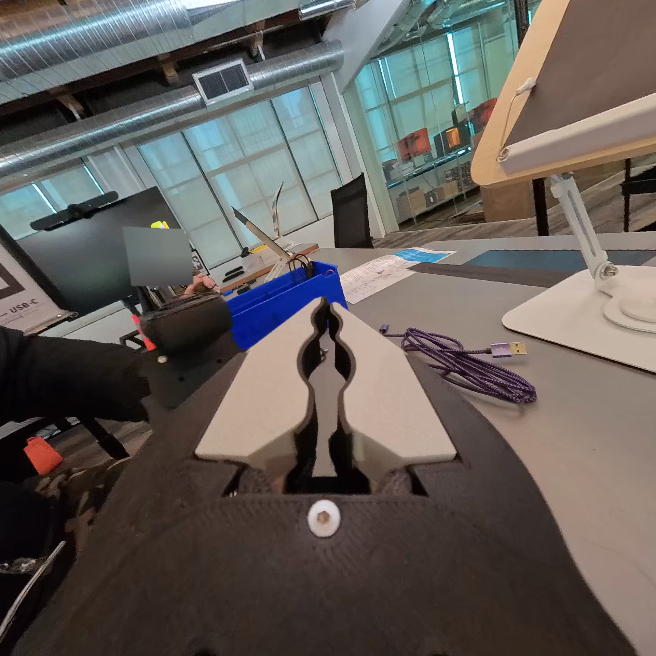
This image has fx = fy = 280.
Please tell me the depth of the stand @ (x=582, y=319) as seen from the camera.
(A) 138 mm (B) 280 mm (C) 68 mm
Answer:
B
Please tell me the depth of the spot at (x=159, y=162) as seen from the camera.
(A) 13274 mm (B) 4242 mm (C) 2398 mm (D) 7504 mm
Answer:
B
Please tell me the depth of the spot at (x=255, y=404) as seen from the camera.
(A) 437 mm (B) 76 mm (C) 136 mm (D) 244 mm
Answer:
B
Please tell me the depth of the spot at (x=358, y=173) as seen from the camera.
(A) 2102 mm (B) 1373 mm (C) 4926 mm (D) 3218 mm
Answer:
C
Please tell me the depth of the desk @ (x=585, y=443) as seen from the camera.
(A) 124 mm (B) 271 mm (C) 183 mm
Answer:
C
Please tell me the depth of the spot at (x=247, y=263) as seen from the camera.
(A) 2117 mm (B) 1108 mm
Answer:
A
